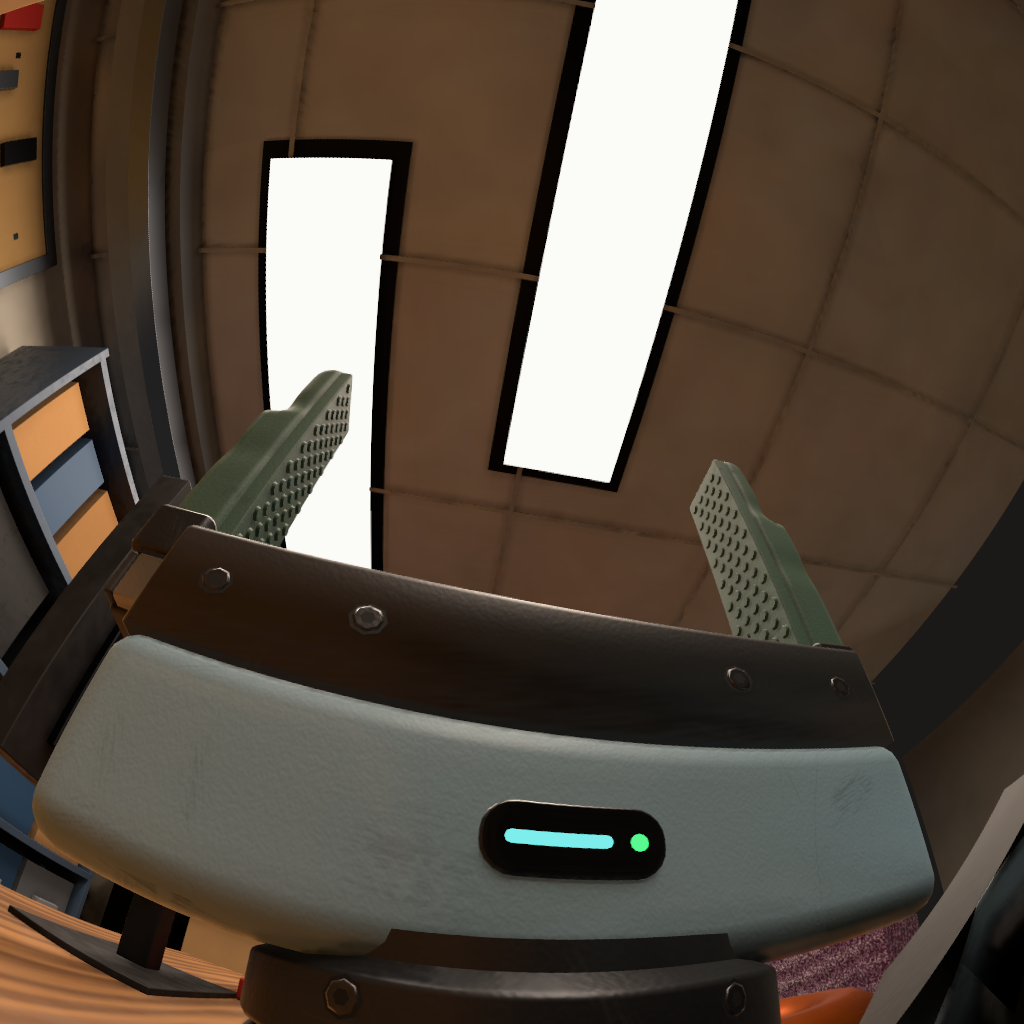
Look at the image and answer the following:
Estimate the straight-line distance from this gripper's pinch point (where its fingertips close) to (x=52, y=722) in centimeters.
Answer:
54.7

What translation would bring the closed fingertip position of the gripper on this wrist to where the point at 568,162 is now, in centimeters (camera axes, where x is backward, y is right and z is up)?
(-121.2, 17.3, 108.8)

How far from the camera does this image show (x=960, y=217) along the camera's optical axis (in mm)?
1262

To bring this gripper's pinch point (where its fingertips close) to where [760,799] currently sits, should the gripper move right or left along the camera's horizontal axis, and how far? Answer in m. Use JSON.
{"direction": "right", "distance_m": 0.023}

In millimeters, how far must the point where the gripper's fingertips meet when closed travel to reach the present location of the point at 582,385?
1761

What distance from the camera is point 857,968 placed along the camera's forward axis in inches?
14.23

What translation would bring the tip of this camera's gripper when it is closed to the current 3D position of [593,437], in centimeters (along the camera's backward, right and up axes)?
(-181.2, 31.0, 26.8)

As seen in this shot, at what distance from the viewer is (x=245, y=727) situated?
0.043 m

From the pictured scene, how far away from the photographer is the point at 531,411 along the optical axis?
1912 millimetres

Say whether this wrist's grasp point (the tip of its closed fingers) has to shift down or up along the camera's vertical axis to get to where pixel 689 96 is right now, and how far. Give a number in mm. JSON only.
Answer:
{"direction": "up", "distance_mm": 1295}

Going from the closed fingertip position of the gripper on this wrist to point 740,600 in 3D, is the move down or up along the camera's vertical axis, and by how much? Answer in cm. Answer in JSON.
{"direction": "down", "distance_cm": 4.3}

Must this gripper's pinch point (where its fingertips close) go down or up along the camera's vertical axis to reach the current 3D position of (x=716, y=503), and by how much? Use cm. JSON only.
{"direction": "down", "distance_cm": 1.8}

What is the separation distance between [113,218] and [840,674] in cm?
234.9

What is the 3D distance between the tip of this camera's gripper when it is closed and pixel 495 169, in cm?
169.4

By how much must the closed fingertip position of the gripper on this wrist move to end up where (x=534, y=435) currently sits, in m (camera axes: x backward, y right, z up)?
(-1.822, 0.081, 0.275)

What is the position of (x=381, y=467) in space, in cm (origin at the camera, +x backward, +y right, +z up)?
(-215.0, -56.0, 19.1)

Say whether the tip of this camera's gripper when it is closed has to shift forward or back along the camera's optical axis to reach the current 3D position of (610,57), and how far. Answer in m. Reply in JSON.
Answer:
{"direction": "forward", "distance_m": 0.980}

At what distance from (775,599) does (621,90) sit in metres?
1.749

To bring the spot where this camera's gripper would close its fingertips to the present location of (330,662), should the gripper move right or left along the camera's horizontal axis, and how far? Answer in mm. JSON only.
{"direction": "left", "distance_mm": 27}

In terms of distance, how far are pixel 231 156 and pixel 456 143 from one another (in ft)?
2.788
